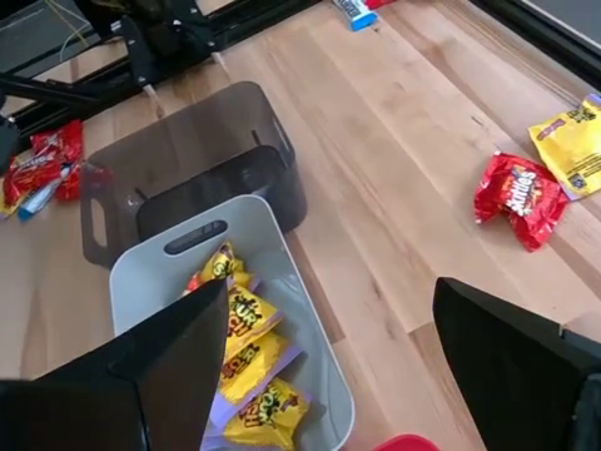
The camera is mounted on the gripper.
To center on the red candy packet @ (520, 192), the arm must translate right.
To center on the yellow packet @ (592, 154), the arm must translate right.
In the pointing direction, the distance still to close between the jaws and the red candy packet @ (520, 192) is 23 centimeters.
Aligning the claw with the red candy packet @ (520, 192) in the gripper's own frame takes 17 centimeters right and 4 centimeters down.
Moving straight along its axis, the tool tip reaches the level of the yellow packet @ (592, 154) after 24 centimeters.
